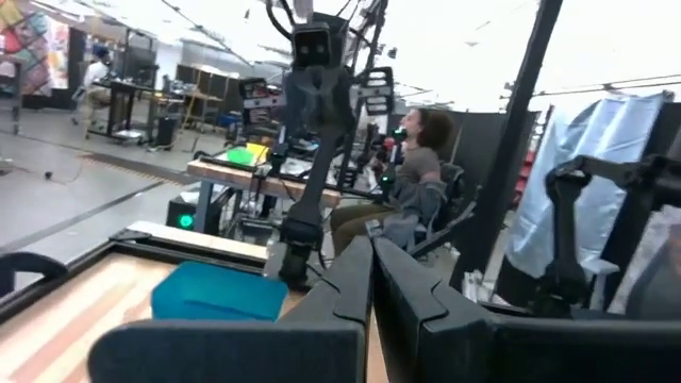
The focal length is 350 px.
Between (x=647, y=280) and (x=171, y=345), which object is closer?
(x=171, y=345)

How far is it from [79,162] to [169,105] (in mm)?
1792

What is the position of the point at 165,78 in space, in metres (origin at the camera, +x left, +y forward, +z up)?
(2.746, 5.304, 1.802)

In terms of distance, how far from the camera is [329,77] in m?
0.390

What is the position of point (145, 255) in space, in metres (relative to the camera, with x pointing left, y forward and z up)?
(0.402, 0.696, -0.125)

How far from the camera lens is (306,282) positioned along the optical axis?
2.373 ft

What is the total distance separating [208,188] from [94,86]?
4980 millimetres

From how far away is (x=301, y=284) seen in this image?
722mm

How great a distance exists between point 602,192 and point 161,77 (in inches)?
226.14

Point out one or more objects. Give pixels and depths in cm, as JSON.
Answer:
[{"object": "table", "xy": [319, 196], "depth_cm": 74.1}]

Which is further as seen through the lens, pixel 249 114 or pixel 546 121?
pixel 546 121

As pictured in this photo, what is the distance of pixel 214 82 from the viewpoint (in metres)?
5.379

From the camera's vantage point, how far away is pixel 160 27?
16.852 feet

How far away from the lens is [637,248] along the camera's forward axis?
1928 millimetres

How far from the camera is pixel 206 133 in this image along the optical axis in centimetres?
565.7

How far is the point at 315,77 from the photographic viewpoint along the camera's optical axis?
0.403 metres

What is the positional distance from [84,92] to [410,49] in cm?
497.0

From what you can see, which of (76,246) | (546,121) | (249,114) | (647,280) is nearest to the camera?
(249,114)
